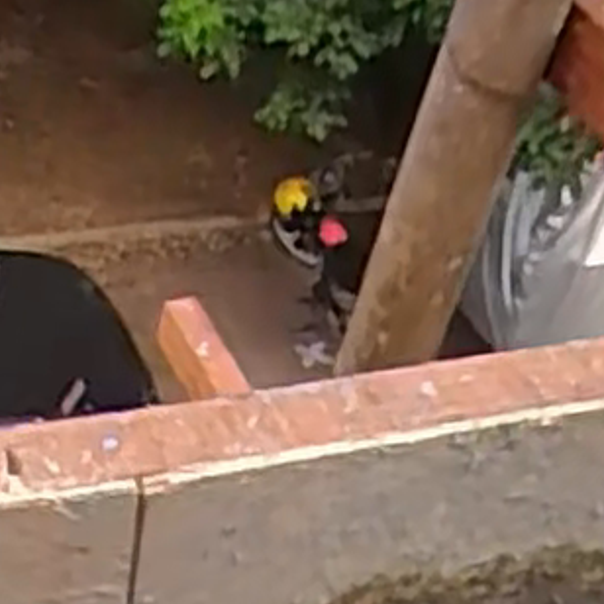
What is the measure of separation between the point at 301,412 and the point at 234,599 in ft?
0.277

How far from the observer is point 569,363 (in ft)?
2.155

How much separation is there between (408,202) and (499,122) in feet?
0.391

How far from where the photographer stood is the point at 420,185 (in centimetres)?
100.1

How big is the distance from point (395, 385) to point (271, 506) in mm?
79

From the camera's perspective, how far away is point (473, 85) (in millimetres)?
911

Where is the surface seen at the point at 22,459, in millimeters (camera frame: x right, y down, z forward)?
(-108, 61, 557)

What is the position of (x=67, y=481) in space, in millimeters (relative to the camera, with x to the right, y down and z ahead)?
(-89, 68, 549)

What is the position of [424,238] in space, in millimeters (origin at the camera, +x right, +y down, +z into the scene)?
(80, -41, 990)

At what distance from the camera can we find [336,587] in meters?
0.633

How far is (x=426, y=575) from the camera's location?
0.653m

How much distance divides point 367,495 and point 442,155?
0.407 meters

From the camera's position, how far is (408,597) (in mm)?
658

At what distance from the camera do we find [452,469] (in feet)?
2.031

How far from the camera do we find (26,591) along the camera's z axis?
565 mm

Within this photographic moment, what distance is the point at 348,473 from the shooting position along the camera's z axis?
59.4 cm

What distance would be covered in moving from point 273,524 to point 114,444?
76 millimetres

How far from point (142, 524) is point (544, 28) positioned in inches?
18.22
